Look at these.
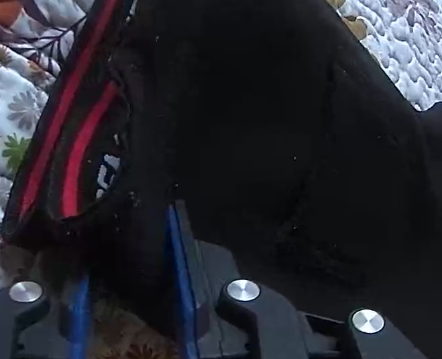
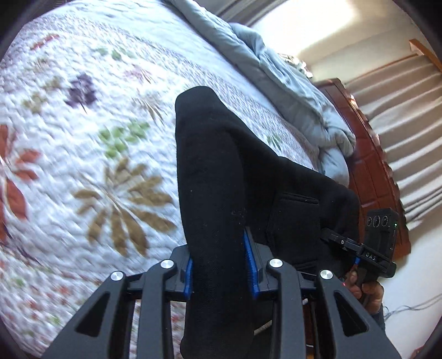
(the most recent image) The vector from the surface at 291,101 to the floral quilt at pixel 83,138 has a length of 90.5cm.
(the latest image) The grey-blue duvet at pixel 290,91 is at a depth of 73.1cm.
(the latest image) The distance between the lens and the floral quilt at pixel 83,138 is 17.5cm.
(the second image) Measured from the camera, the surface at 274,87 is 75.0cm away.
